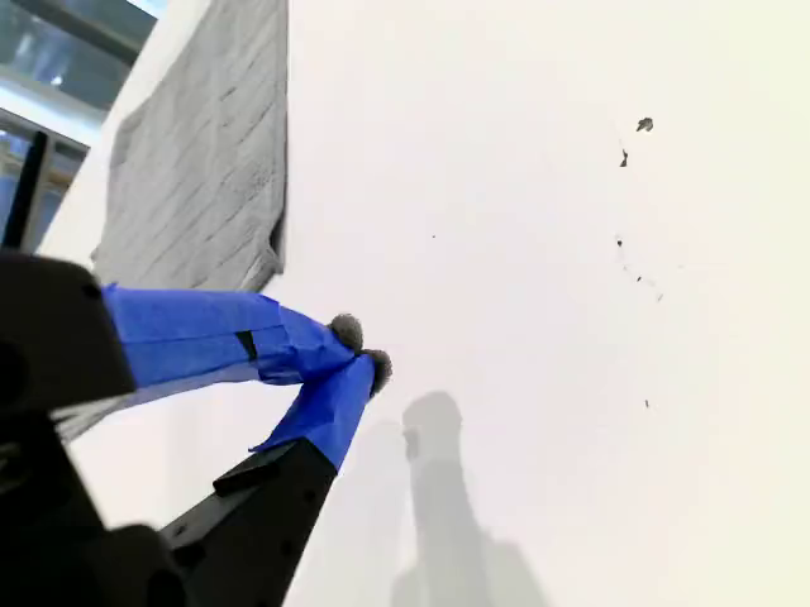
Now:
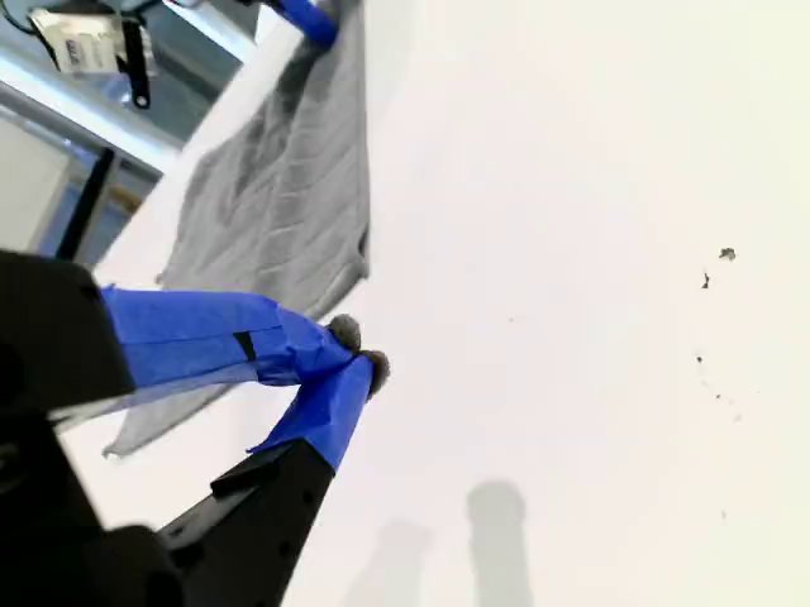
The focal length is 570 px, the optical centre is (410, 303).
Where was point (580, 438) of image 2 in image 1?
[506, 346]
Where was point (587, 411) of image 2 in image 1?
[512, 317]
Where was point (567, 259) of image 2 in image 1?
[484, 161]
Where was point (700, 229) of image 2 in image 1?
[615, 103]
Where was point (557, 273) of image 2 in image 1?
[474, 178]
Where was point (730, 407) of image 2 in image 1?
[654, 288]
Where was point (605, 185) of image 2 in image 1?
[517, 74]
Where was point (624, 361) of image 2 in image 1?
[545, 258]
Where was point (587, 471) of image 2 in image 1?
[515, 379]
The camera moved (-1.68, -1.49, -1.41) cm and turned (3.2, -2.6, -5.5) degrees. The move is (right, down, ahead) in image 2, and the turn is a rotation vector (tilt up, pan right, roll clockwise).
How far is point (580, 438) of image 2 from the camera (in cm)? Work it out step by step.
In image 1: (506, 346)
Lens distortion: small
With the camera's turn undone = (506, 346) rotated by (-3.2, 2.6, 5.5) degrees = (527, 389)
Disparity in x = 527 - 580 = -53 px
Pixels from centre = 527 - 410 = 117 px
Depth = (focal length * move right - pixels from centre * move ahead) / disparity = (570 * (-1.68) - 117 * (-1.41)) / (-53) = (-957.6 - (-164.97)) / (-53) = -792.63 / (-53) = 15.0 cm
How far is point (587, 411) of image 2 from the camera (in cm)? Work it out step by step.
In image 1: (512, 317)
Lens distortion: small
With the camera's turn undone = (512, 317) rotated by (-3.2, 2.6, 5.5) degrees = (536, 360)
Disparity in x = 536 - 587 = -51 px
Pixels from centre = 536 - 410 = 126 px
Depth = (focal length * move right - pixels from centre * move ahead) / disparity = (570 * (-1.68) - 126 * (-1.41)) / (-51) = (-957.6 - (-177.66)) / (-51) = -779.94 / (-51) = 15.3 cm
